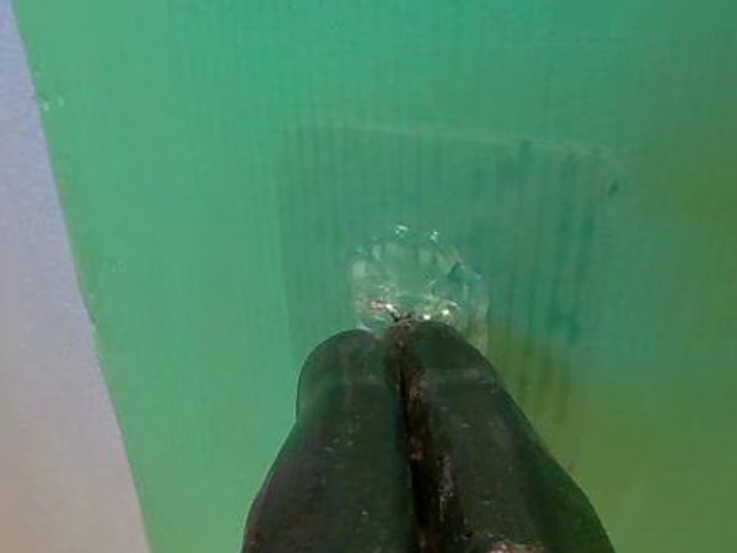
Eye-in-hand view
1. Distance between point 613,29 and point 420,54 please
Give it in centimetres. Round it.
I get 3 cm.
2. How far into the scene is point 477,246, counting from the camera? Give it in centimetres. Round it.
Point 477,246 sits about 10 cm away.
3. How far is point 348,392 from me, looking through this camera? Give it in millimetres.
79 mm, roughly.
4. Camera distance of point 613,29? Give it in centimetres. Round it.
I'd say 8 cm.
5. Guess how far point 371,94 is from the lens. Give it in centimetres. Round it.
That's 10 cm.
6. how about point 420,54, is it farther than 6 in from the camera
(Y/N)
N
